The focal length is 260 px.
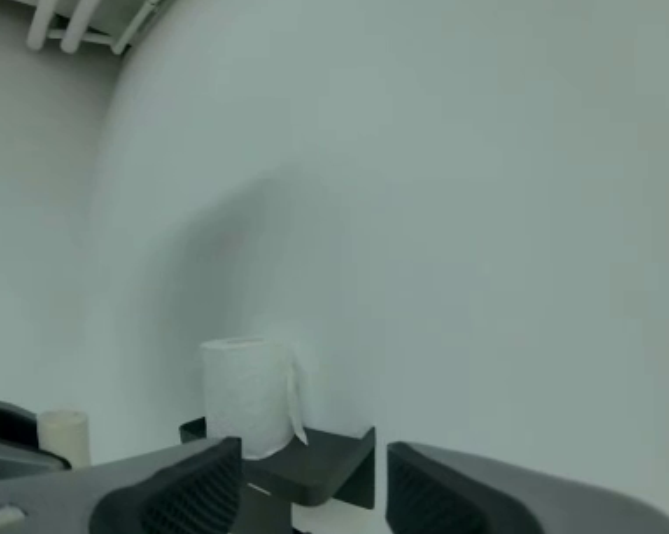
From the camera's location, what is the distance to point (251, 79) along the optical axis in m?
0.363

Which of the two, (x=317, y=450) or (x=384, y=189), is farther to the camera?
(x=384, y=189)

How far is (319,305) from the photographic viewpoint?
0.834ft

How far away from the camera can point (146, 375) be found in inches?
16.59

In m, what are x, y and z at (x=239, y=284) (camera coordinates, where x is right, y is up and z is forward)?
(-0.118, -0.020, 0.313)

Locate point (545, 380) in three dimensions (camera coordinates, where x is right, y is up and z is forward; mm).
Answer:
(155, -75, 156)

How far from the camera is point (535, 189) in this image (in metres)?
0.179

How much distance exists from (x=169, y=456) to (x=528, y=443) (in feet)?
0.759

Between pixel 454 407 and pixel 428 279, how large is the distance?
104mm

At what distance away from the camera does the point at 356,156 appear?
25.7 centimetres

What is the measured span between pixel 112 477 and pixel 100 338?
85.6 cm

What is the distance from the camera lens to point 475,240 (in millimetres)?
197

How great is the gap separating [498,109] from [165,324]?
0.526 metres

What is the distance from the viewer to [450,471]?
63 mm

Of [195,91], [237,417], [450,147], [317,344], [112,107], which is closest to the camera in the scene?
[237,417]

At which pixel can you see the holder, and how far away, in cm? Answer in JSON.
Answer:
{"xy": [333, 466], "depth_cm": 15.9}

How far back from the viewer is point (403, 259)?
222 millimetres

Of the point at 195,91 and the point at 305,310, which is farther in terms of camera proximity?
the point at 195,91
